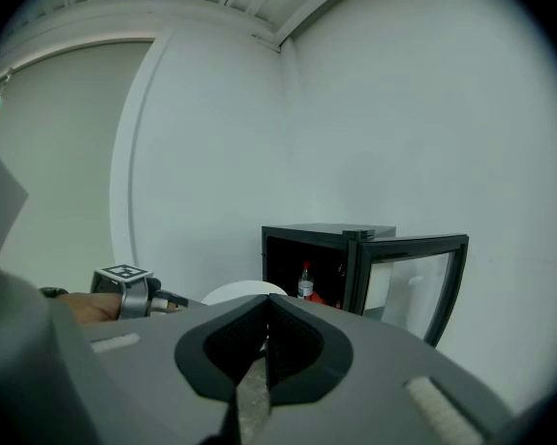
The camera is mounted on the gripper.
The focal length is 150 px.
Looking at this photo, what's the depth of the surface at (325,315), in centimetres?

Approximately 7.4 cm.

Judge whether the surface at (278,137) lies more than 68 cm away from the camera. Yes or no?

Yes.

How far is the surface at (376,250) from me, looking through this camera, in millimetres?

Approximately 218 mm.

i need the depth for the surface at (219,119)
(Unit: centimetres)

Approximately 68.5 cm.

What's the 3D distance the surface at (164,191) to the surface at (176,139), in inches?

Approximately 10.4 in.

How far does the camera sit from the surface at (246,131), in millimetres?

Approximately 781 mm.

